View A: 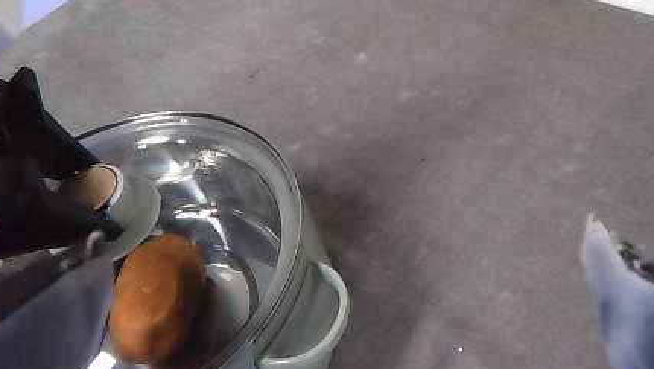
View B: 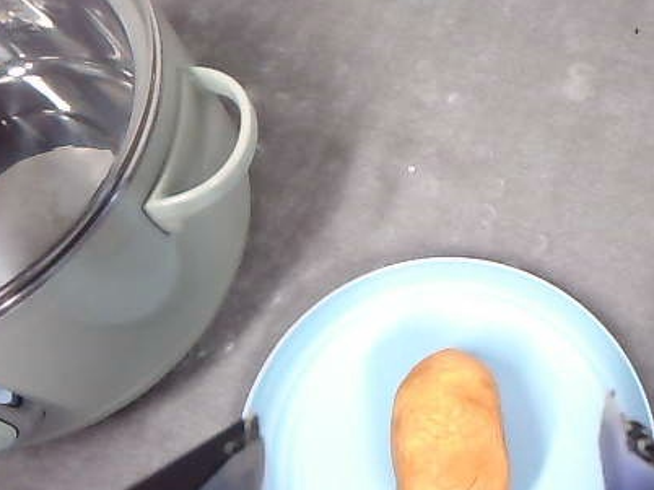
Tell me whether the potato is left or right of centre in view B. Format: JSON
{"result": "right"}
